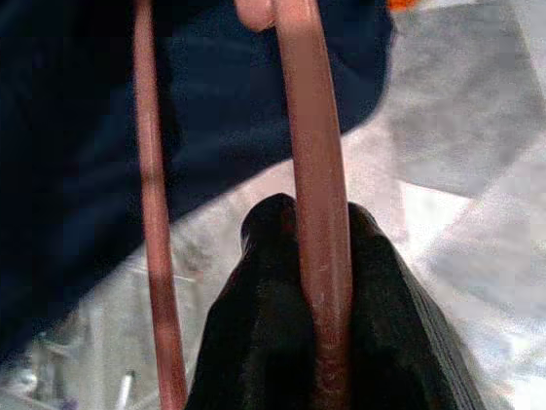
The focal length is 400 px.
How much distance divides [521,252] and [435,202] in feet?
0.566

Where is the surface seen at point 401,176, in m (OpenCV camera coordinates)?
(0.269, -0.059, 0.820)

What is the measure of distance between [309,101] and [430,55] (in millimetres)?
919

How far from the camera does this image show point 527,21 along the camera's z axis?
756 millimetres

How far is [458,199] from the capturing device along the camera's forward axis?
0.733 m

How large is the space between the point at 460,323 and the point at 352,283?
70.6 cm

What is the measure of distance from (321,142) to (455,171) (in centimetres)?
76.7

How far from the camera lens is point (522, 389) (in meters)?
0.589

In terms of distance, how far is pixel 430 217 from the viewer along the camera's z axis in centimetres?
75.6

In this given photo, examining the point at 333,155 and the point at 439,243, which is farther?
the point at 439,243

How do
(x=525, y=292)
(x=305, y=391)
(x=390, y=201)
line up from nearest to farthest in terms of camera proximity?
(x=305, y=391) → (x=525, y=292) → (x=390, y=201)

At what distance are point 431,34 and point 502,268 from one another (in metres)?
0.539

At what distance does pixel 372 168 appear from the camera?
0.871 m

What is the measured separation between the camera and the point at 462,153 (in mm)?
752

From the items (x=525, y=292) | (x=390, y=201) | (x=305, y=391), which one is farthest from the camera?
(x=390, y=201)

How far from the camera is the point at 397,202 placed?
0.809m

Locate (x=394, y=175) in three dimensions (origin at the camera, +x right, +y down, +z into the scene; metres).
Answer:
(0.258, -0.062, 0.831)

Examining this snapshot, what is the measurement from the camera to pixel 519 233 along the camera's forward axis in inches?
25.74

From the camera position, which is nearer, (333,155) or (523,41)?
(333,155)

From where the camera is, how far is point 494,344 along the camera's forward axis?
0.628 m

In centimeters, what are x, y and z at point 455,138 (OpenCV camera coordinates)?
(36.0, -13.1, 76.8)

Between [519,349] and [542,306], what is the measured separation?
0.249ft

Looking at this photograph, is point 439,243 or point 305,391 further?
point 439,243
